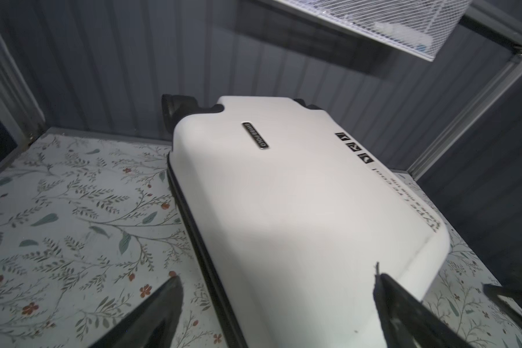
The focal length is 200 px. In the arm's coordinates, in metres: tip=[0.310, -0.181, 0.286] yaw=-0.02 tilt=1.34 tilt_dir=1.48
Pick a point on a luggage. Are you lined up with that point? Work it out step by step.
Luggage: pixel (296, 210)
Where the gripper would land, going straight down: (254, 323)
Gap right in the picture ~ 0.035 m
Gap up in the picture ~ 0.092 m
Picture right, in the arm's axes = (cos(yaw), sin(yaw)) = (cos(-0.02), sin(-0.02)) = (1.000, -0.020)
Picture up, in the arm's axes = (-sin(yaw), cos(yaw)) = (0.020, 1.000)
Move = gap right * picture right + gap up * picture up = 0.035 * (1.000, -0.020) + 0.092 * (0.020, 1.000) = (0.037, 0.091) m
Target = tip + move = (0.310, -0.181) + (0.037, 0.091) = (0.347, -0.090) m
Distance to move = sqrt(0.037**2 + 0.091**2) = 0.098 m
Lined up (within 0.02 m)? 0.098 >= 0.02, so no
